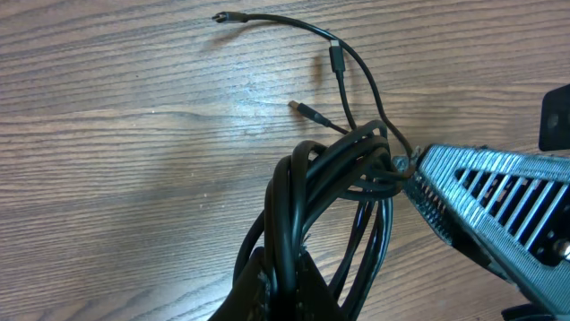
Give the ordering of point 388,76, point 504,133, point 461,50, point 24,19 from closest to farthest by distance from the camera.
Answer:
point 24,19 → point 388,76 → point 461,50 → point 504,133

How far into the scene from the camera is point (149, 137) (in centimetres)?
25.7

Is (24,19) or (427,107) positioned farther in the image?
(427,107)

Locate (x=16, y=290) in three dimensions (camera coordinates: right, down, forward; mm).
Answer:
(-223, 108, 241)

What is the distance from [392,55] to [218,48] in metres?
0.182

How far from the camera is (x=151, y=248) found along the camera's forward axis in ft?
0.868

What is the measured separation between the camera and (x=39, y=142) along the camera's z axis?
237 mm

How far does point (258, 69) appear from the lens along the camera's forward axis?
276 millimetres

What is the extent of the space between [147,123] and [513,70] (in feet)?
1.374

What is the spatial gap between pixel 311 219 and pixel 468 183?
79mm

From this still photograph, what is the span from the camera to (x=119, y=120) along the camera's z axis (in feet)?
0.822

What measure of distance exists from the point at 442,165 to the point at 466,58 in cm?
27.4

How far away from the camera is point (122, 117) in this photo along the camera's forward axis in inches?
9.87

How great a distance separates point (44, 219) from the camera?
0.242m

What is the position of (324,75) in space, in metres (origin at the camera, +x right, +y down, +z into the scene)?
(0.040, -0.085, 0.293)

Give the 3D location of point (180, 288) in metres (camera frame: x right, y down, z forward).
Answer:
(-0.099, 0.121, 0.274)

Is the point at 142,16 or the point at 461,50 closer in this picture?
the point at 142,16

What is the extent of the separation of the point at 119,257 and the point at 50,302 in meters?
0.065

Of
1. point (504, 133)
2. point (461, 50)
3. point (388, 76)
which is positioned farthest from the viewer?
point (504, 133)

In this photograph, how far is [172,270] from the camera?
271 mm

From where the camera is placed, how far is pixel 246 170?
281 millimetres

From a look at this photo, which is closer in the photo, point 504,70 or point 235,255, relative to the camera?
point 235,255
